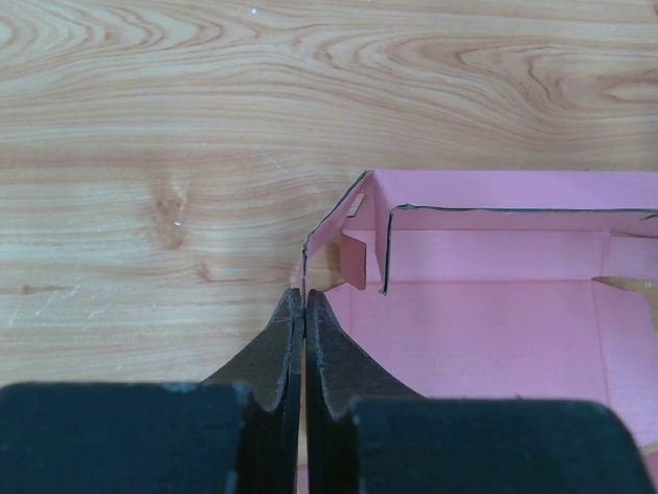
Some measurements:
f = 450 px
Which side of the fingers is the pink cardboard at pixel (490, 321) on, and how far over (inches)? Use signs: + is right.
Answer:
3.4
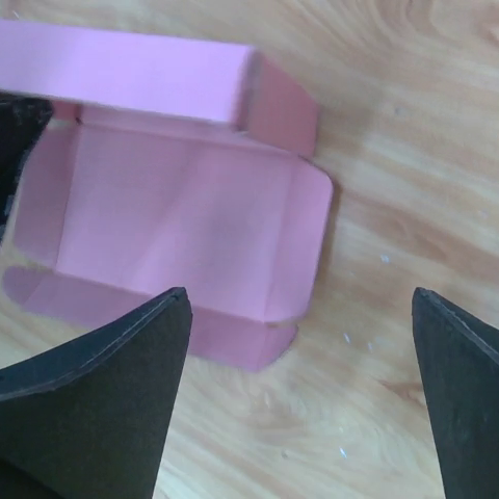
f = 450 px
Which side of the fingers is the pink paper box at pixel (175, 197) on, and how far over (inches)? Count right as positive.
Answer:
-2.2
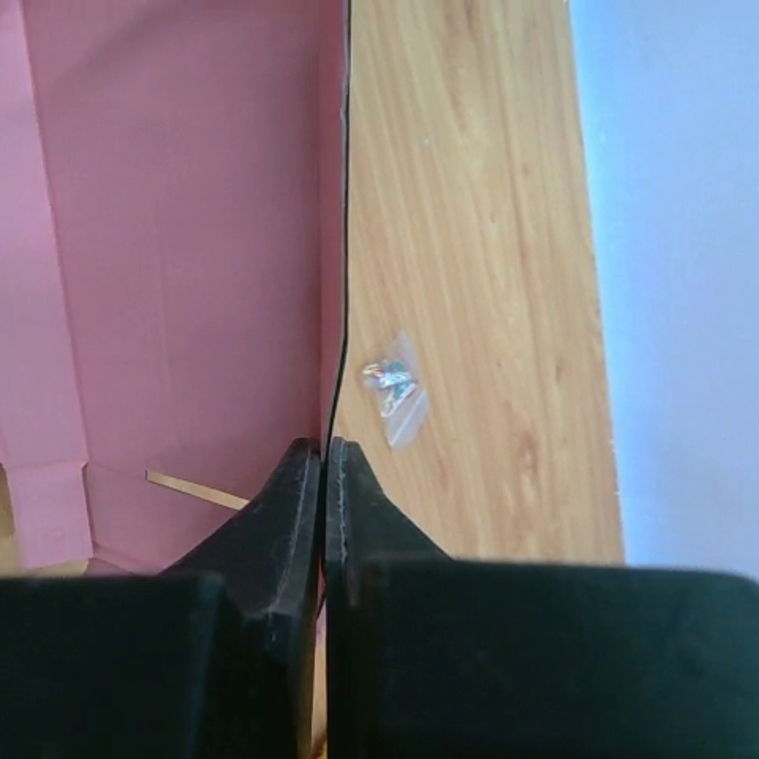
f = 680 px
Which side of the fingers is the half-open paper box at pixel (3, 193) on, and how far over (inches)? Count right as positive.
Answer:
-3.0
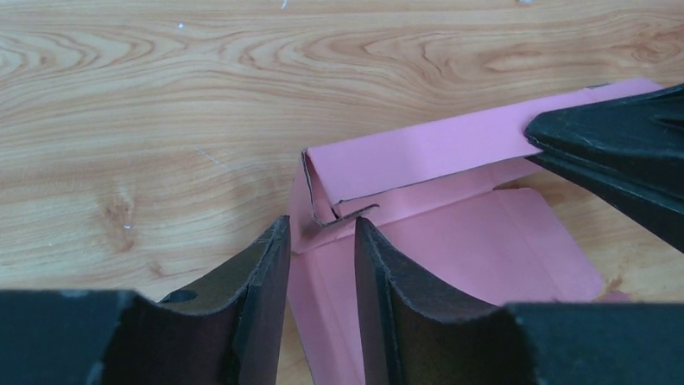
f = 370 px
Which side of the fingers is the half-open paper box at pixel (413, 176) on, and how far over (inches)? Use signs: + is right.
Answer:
1.2
